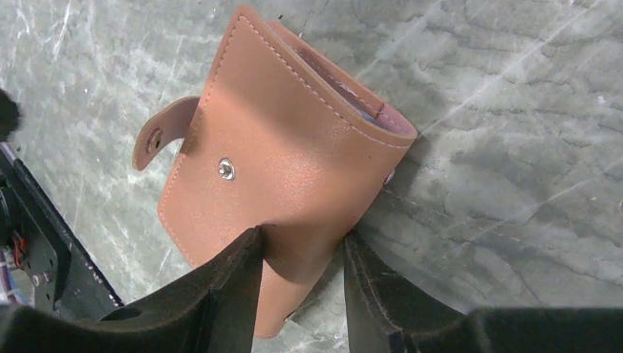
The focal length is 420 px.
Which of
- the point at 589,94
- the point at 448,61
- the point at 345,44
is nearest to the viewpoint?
the point at 589,94

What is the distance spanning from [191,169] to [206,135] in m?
0.018

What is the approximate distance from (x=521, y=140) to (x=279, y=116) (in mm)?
70

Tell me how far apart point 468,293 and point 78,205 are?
281mm

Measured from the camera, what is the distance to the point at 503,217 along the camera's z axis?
11.8cm

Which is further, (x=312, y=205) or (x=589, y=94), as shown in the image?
(x=312, y=205)

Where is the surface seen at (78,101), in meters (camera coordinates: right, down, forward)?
(-0.154, -0.049, 0.276)

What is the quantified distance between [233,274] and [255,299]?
0.028 metres

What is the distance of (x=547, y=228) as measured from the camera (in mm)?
111

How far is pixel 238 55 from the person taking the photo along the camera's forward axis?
0.137 meters

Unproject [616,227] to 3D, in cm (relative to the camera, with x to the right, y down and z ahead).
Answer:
(7.6, 1.3, 10.1)

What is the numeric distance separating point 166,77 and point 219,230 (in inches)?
3.66

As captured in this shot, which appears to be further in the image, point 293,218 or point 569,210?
point 293,218

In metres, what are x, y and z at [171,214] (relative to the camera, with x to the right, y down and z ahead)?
(-0.060, 0.016, 0.178)

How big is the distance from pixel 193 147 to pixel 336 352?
0.328 ft

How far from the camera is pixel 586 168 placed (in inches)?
4.08

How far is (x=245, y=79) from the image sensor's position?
137mm

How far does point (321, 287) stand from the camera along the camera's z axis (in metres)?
0.166

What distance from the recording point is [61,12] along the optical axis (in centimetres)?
27.2

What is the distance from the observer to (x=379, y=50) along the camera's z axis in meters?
0.135

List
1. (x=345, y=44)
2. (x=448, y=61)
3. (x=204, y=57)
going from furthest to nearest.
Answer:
1. (x=204, y=57)
2. (x=345, y=44)
3. (x=448, y=61)

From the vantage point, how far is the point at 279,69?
0.127 metres
